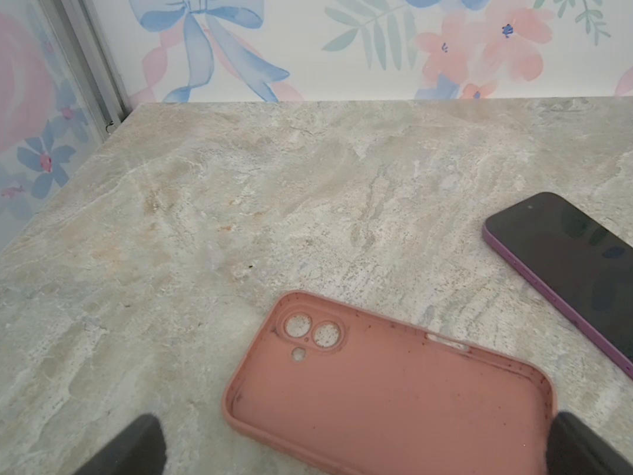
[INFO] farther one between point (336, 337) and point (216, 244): point (216, 244)
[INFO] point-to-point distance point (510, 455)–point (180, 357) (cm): 17.2
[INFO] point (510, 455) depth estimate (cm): 17.6
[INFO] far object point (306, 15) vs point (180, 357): point (306, 15)
